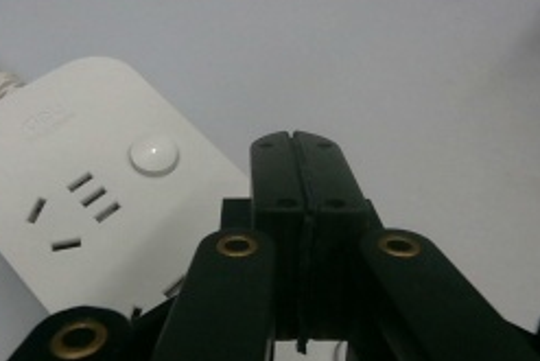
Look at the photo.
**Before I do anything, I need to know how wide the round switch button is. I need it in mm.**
15

